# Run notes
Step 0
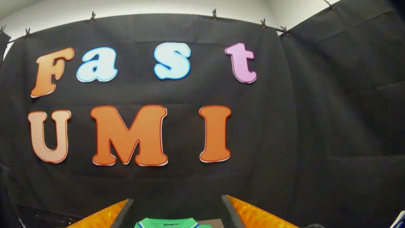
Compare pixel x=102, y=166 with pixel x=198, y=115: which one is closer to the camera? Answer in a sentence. Pixel x=102, y=166 sits closer.
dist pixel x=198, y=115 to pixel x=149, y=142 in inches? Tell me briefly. Somewhere around 12.4 in.
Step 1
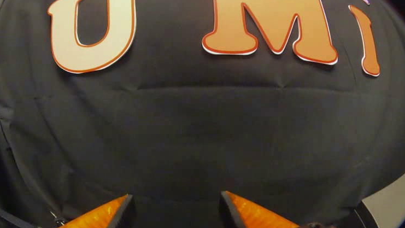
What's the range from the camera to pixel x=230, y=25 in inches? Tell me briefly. About 12.9 in.
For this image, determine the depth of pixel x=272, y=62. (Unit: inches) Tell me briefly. Approximately 13.7 in.
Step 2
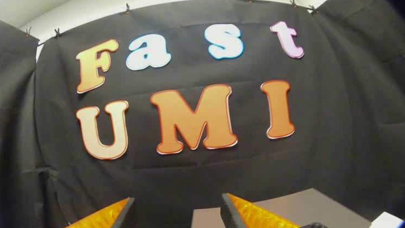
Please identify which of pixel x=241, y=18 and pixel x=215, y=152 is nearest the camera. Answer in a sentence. The closer one is pixel x=215, y=152.
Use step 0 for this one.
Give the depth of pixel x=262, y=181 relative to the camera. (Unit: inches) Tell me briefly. 40.2 in.
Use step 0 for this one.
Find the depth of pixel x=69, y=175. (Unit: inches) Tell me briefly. Roughly 27.2 in from the viewpoint.
